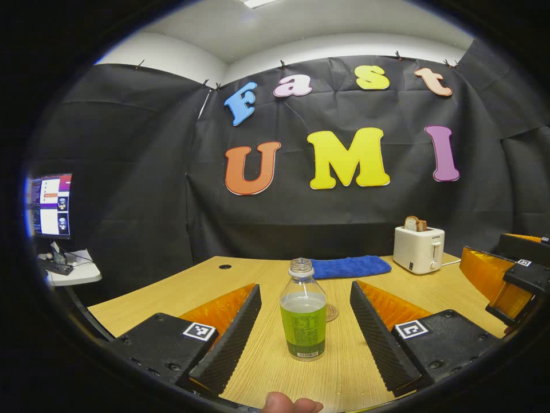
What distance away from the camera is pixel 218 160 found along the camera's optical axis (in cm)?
88.8

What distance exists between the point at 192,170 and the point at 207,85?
2.650ft

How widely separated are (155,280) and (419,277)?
3.407 feet

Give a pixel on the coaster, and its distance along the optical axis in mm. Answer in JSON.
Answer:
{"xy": [332, 312], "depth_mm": 298}

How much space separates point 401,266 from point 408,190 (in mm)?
329

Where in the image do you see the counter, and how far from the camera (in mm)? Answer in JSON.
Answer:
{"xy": [190, 290], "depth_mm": 433}

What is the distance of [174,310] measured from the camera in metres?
0.312

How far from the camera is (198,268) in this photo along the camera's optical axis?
62.8 cm

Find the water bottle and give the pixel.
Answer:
(303, 312)

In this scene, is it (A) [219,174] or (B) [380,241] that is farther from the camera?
(A) [219,174]

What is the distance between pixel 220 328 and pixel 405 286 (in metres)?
0.470

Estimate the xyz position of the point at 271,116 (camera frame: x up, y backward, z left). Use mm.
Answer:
(515, -830, 32)

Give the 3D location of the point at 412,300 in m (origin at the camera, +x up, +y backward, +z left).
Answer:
(-0.237, -0.265, -0.291)

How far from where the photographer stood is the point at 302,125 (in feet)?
2.471

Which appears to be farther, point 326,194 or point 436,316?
point 326,194

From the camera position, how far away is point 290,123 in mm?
781

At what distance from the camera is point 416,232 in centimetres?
40.9

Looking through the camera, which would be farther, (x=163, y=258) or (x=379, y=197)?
(x=163, y=258)

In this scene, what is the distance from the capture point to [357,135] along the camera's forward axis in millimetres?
644

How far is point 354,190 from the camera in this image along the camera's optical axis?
0.639m
